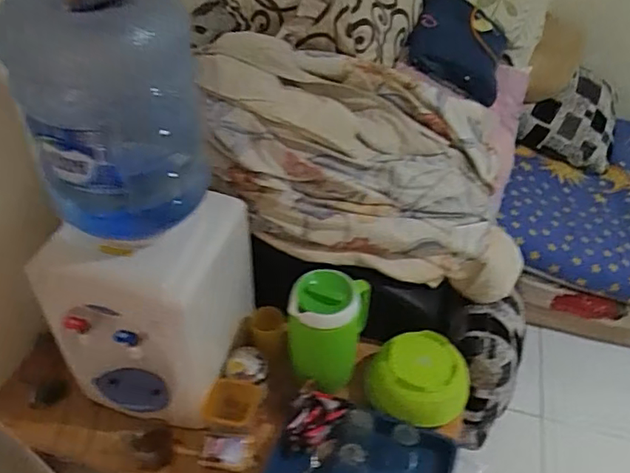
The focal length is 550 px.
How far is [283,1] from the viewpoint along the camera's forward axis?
1.65m

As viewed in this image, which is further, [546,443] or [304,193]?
[546,443]

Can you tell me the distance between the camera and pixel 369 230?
1.14 meters

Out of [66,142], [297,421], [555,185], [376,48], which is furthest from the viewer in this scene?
[555,185]

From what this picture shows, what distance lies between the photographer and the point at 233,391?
113.4cm

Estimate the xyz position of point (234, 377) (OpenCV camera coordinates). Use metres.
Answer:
(-0.170, 0.295, 1.169)

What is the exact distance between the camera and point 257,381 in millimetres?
1179

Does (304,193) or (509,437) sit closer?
(304,193)

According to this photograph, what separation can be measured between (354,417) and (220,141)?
0.62m

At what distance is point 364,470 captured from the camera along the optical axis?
1100 mm

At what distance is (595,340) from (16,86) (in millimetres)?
1712

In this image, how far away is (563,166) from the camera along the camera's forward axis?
6.249ft

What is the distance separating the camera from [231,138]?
109.6 cm

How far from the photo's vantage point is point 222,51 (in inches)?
44.09

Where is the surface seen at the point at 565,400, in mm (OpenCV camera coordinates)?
(731, 476, 1605)

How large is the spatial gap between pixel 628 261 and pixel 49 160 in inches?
59.19

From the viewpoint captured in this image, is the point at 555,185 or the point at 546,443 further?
the point at 555,185

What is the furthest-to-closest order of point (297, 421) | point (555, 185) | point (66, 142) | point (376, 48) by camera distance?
point (555, 185) > point (376, 48) > point (297, 421) > point (66, 142)

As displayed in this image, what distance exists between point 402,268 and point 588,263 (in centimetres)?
67.4

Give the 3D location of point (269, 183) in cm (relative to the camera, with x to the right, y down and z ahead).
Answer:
(-9.1, -10.5, 110.5)

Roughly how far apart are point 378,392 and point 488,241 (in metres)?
0.42

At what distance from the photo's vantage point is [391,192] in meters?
1.16

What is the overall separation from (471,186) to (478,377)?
0.45 metres
